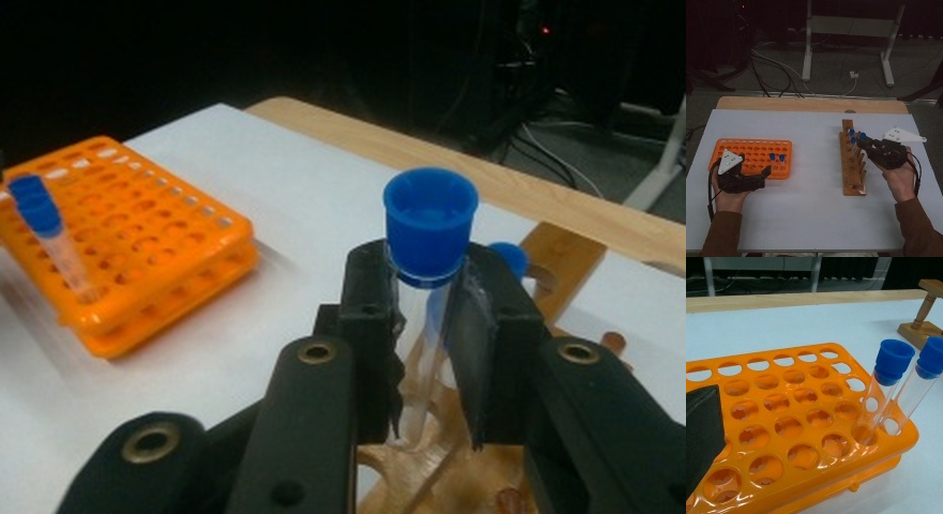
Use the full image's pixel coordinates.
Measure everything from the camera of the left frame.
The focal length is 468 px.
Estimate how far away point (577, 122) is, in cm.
193.7
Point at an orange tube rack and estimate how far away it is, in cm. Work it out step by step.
Pixel: (122, 243)
Edge pixels: (36, 285), (176, 177)
Span in the image = √((176 − 36)² + (285 − 177)²) = 177 px
True span ≈ 12.6 cm
Depth = focal length × true span / span in the image = 468 × 12.6 / 177 = 33.3 cm
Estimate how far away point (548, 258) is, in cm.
22.2
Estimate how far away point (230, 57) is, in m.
1.313
